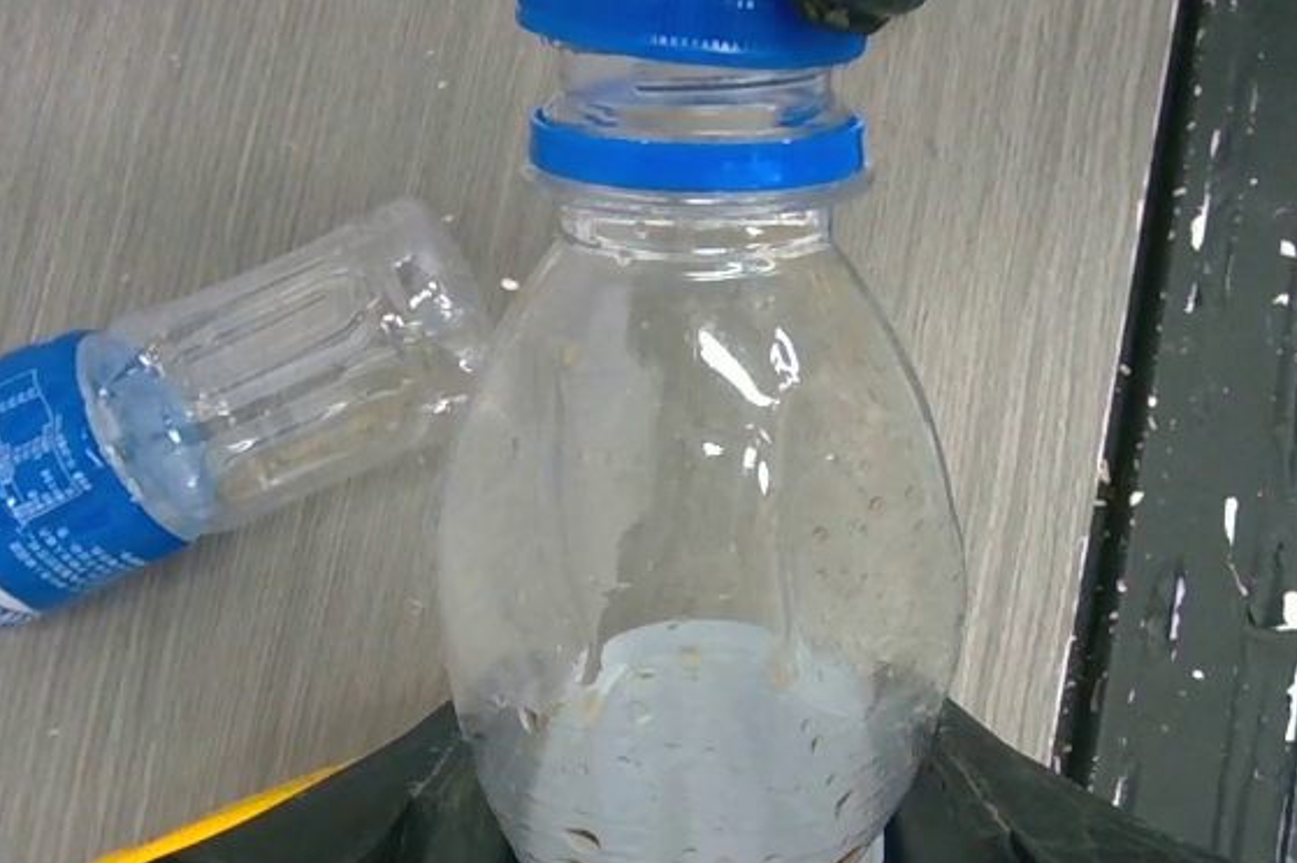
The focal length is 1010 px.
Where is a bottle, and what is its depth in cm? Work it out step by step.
Position in the image: (107, 446)
Opposite edges: (61, 337), (149, 562)
Size in the image = sqrt((149 - 61)**2 + (562 - 337)**2) = 242 px
Real size ~ 6.1 cm
Distance = focal length * real size / size in the image = 1010 * 6.1 / 242 = 25.5 cm
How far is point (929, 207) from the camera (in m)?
0.316
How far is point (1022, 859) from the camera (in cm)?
7.7
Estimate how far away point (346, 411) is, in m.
0.257
